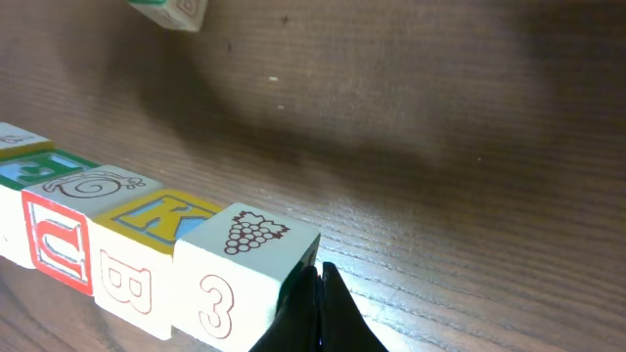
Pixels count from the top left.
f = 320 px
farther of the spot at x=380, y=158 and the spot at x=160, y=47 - The spot at x=160, y=47
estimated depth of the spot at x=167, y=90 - 20 centimetres
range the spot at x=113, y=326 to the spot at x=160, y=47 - 19 centimetres
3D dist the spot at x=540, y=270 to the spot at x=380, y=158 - 9 centimetres
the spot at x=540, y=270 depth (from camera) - 14 centimetres
